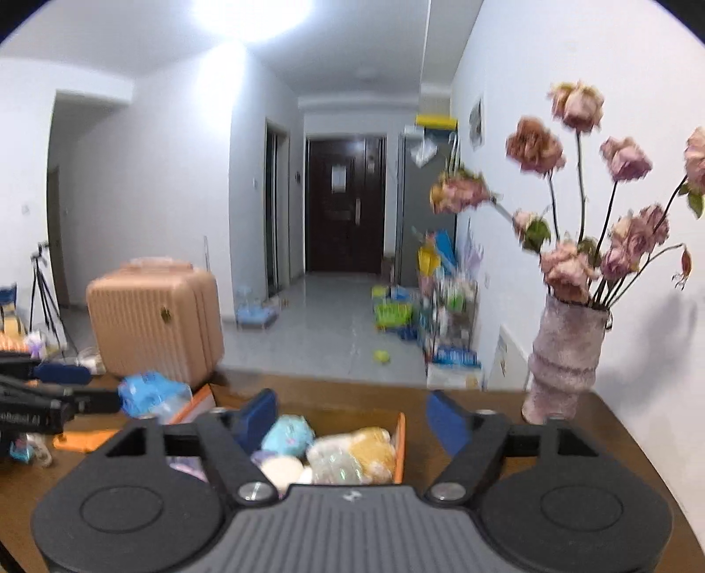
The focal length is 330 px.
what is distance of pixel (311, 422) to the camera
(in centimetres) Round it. 49 centimetres
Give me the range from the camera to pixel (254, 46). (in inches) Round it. 87 inches
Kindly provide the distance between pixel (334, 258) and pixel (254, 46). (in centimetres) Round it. 317 centimetres
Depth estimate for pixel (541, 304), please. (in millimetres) 1046 millimetres
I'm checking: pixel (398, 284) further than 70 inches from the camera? Yes
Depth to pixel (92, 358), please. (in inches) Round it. 25 inches
